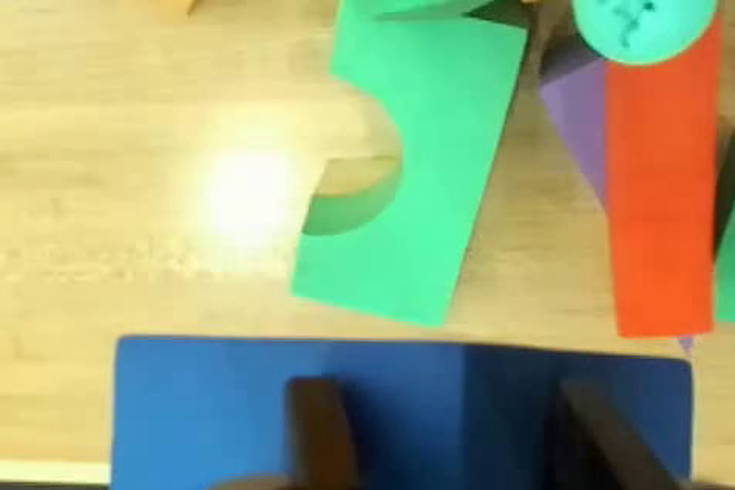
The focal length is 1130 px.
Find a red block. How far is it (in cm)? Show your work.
Location: (661, 99)
Opposite edges: (607, 176), (715, 176)
Size in the image = 715 - 607 = 108 px
Real size: about 3.8 cm
Depth = focal length * real size / size in the image = 1130 * 3.8 / 108 = 39.8 cm
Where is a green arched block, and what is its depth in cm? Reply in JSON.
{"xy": [388, 235], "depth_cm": 50.7}
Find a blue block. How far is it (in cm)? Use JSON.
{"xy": [442, 401], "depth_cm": 16.4}
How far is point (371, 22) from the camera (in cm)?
44.9
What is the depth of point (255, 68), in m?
0.512
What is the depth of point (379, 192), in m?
0.516
